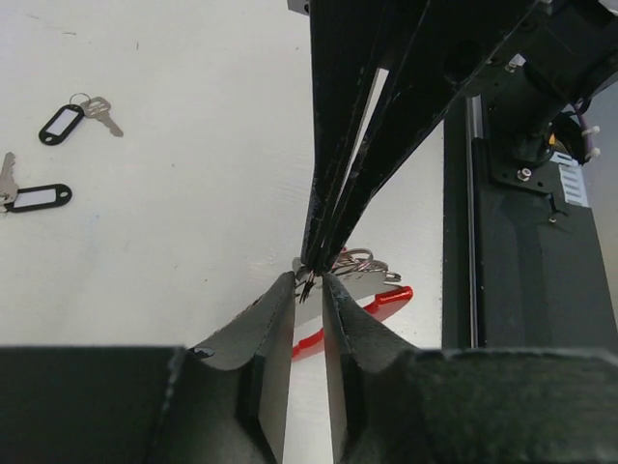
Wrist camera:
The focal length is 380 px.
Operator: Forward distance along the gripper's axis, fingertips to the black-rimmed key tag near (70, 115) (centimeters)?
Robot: Around 22.1 cm.
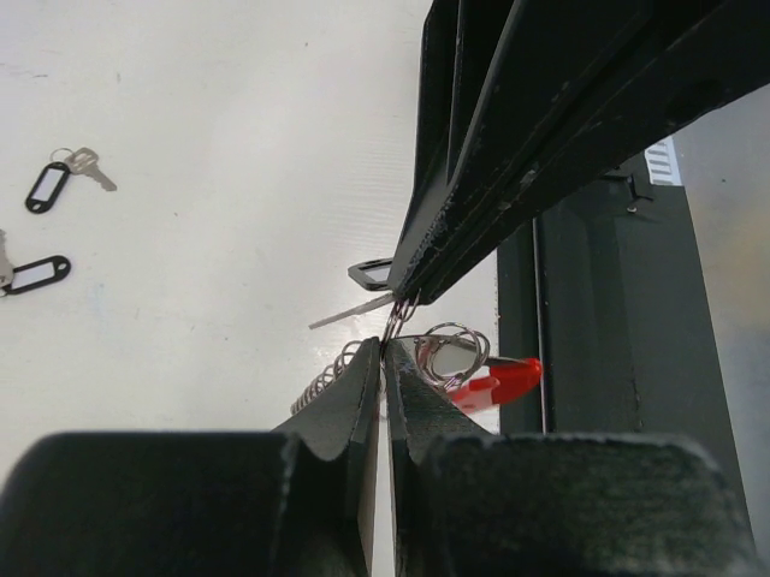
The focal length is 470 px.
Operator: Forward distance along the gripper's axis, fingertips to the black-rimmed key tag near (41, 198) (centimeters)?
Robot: Around 21.3 cm.
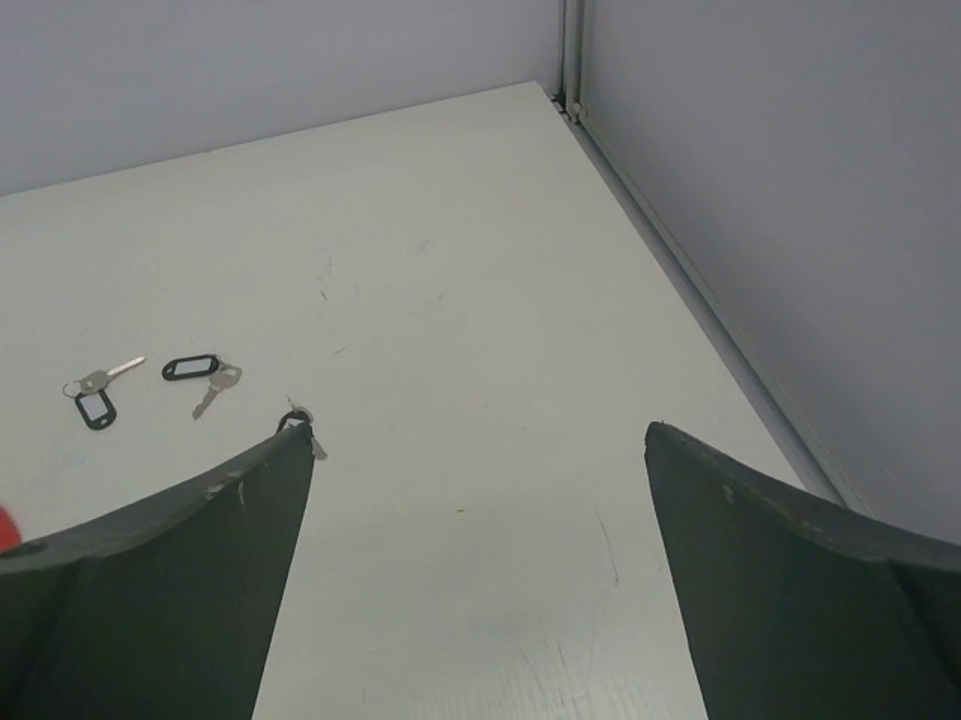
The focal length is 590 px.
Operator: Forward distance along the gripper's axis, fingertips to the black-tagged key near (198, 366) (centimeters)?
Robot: Around 22.2 cm.
